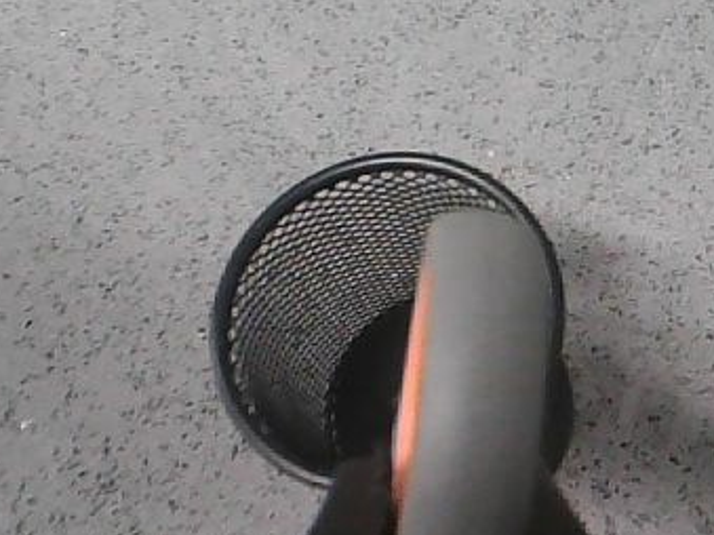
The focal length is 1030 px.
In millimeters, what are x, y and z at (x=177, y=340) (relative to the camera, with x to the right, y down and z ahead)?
(-63, 26, 374)

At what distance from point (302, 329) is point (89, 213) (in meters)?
0.14

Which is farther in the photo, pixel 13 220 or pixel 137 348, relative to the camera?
pixel 13 220

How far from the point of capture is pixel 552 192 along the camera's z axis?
362 mm

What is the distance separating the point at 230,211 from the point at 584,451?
0.16 m

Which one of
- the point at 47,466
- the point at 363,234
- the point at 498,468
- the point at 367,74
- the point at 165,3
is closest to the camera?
the point at 498,468

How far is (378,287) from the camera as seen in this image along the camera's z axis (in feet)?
1.08

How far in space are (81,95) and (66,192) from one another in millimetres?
44

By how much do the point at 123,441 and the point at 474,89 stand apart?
17.9 cm

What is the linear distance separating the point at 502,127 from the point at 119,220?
14.9cm

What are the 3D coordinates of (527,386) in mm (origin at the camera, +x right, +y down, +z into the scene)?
(14, 10, 83)

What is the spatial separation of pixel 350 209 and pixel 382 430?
8.4 cm

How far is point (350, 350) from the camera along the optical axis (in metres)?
0.35

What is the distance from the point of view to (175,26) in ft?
1.42

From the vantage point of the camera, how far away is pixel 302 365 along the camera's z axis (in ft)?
1.03

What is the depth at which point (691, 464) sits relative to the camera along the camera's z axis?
314 millimetres

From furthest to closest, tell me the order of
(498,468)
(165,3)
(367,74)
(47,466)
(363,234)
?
1. (165,3)
2. (367,74)
3. (47,466)
4. (363,234)
5. (498,468)

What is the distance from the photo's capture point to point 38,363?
0.38 meters

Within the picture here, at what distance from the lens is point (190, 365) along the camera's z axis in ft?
1.21

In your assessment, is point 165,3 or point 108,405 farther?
point 165,3

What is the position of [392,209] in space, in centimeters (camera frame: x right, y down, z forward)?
(1.0, -1.6, 29.1)

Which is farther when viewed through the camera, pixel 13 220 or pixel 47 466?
pixel 13 220

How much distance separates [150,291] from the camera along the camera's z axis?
1.263ft
